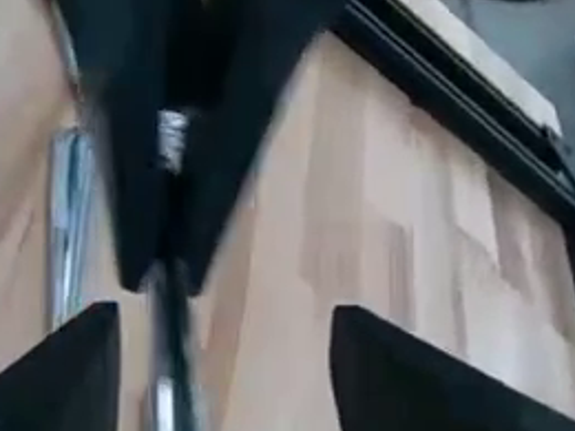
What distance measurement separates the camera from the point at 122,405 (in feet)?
0.811

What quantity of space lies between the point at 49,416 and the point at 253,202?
0.945 feet

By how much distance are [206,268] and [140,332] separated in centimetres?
14.7

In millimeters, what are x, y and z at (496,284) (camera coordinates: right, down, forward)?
(131, 44, 491)

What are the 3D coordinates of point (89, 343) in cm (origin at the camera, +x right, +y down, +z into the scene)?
(-2.4, 1.6, 8.5)

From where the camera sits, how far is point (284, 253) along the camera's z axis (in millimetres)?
351

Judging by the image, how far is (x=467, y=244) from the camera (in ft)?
1.600

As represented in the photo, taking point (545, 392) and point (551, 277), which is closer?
point (545, 392)

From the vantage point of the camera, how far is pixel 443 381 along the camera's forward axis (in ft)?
0.273

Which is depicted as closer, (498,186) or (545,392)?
(545,392)

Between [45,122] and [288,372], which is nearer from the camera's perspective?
[45,122]

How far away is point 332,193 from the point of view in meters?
0.405

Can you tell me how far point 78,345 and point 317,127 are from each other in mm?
352

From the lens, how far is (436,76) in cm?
54.4

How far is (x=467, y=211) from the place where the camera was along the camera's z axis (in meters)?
0.511

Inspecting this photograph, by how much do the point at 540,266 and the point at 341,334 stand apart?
18.83 inches

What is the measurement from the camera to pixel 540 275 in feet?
1.781

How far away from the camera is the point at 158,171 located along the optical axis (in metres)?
0.124

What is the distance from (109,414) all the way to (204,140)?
52 mm

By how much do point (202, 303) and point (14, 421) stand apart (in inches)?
9.20

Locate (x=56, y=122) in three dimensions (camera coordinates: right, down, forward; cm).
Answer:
(-9.5, -3.8, 28.5)

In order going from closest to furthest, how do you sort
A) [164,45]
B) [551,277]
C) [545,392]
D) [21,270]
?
[164,45]
[21,270]
[545,392]
[551,277]

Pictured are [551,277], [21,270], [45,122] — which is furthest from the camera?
[551,277]
